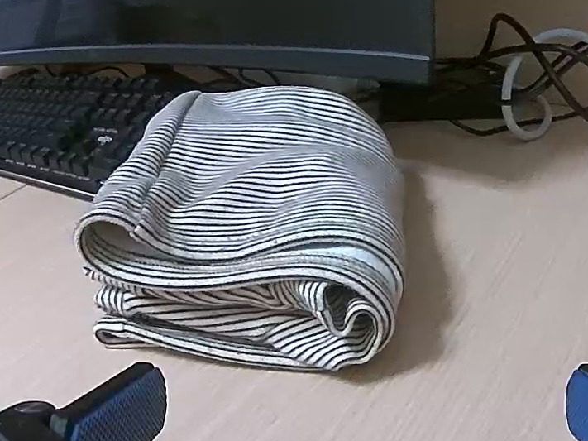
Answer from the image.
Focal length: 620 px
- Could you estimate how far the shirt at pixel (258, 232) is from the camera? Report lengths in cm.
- Around 27.4 centimeters
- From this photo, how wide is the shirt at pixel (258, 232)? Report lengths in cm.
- Around 14.7 centimeters
